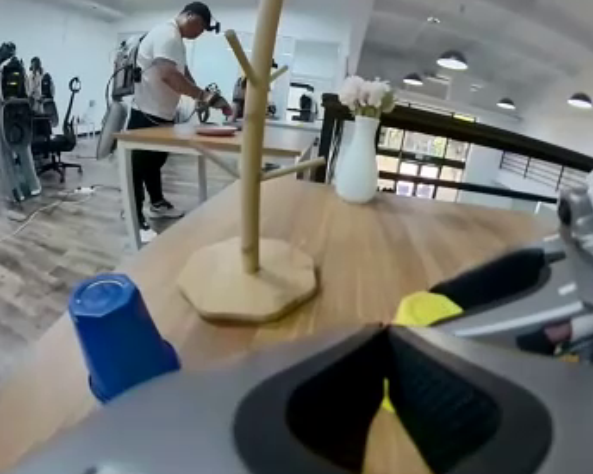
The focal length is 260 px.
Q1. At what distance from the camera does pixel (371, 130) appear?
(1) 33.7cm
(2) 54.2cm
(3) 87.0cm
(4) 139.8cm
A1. (2) 54.2cm

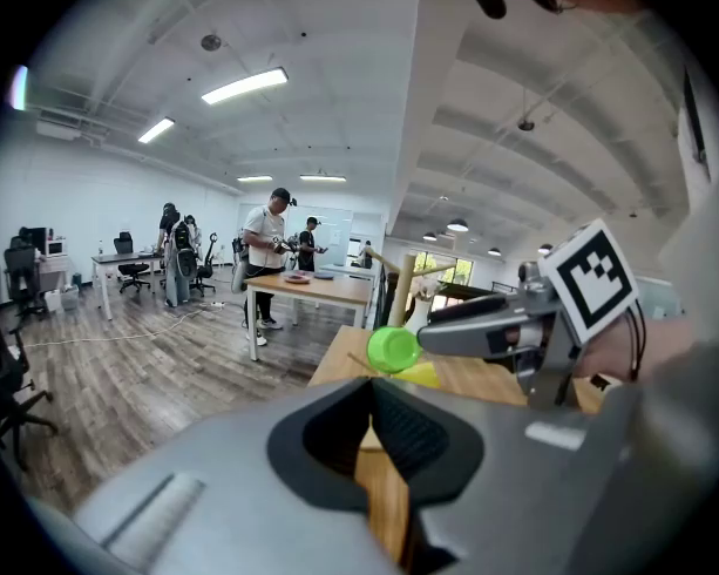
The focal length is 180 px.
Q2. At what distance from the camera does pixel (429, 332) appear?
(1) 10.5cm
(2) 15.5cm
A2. (2) 15.5cm

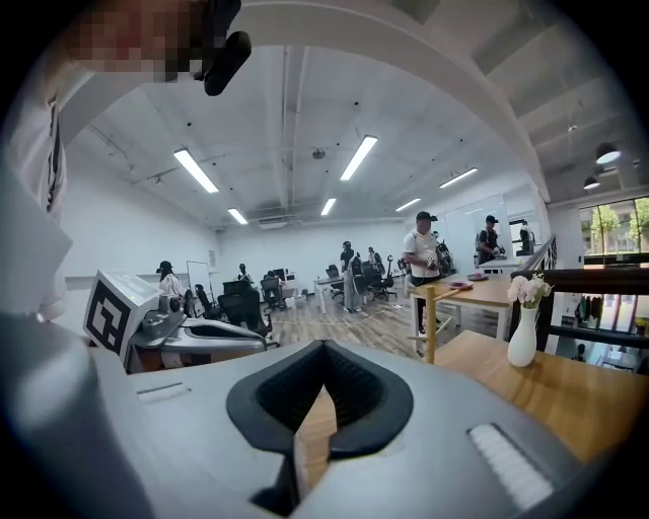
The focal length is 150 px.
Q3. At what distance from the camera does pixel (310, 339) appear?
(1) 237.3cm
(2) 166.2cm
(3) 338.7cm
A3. (1) 237.3cm

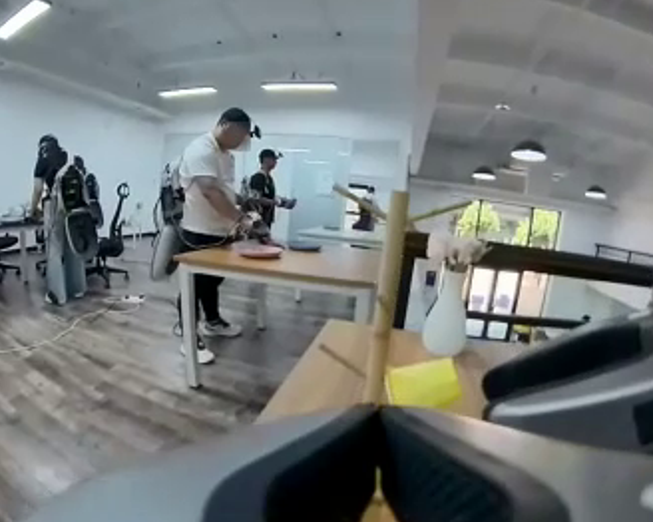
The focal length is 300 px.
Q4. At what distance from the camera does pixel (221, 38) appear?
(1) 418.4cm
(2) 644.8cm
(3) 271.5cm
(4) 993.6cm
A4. (1) 418.4cm

